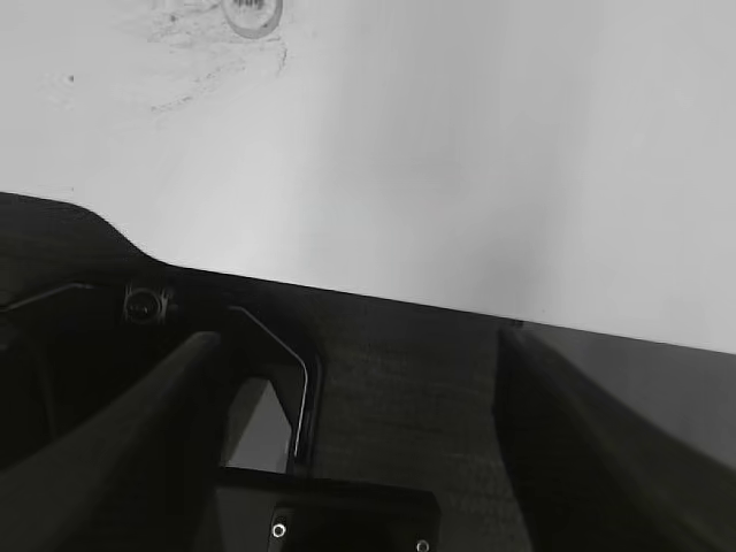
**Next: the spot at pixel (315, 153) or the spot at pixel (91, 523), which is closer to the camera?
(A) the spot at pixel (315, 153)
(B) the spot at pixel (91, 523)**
(B)

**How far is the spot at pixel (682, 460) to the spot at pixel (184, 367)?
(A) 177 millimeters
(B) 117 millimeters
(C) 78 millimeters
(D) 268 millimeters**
(C)

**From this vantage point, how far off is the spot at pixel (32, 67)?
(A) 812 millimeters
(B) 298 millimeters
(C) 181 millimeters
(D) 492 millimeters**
(B)

